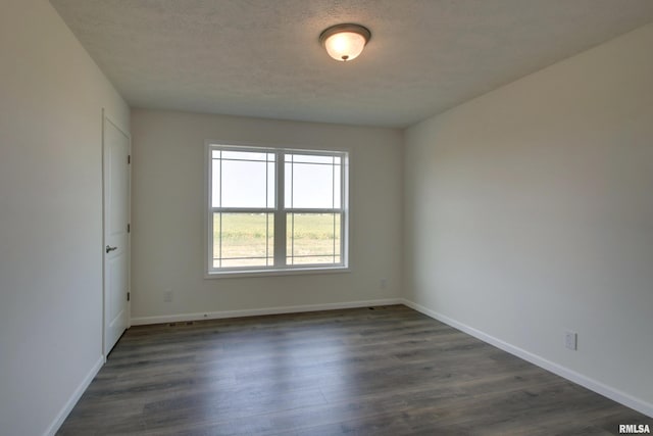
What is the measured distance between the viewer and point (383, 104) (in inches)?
148

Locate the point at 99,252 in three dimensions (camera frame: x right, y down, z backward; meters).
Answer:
(-1.84, 0.28, -2.79)

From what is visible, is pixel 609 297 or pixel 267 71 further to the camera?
pixel 267 71

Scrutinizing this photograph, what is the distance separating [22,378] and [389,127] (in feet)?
14.3

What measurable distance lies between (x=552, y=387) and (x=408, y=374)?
1032mm

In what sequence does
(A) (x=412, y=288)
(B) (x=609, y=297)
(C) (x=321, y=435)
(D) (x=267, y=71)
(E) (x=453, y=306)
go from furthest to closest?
(A) (x=412, y=288) > (E) (x=453, y=306) > (D) (x=267, y=71) > (B) (x=609, y=297) > (C) (x=321, y=435)

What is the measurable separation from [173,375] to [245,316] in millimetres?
1544

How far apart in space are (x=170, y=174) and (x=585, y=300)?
4.15m

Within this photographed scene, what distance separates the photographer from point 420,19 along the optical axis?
2.13 m

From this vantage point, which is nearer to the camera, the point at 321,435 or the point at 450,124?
the point at 321,435

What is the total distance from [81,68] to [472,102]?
3.47m

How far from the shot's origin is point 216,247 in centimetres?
422

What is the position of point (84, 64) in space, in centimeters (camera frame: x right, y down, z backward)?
(-174, -110, -247)

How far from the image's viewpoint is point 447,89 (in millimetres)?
3307

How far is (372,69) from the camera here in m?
2.86

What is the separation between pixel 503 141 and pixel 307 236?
8.35 ft

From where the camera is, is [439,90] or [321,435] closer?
[321,435]

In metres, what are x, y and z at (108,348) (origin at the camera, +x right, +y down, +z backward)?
(-1.91, 1.15, -3.02)

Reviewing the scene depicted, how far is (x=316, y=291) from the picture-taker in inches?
178

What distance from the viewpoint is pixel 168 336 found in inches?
139

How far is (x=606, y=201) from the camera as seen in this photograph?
2.41 m

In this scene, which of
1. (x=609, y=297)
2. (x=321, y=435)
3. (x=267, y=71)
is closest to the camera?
(x=321, y=435)

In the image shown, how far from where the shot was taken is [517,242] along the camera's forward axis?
3109 millimetres
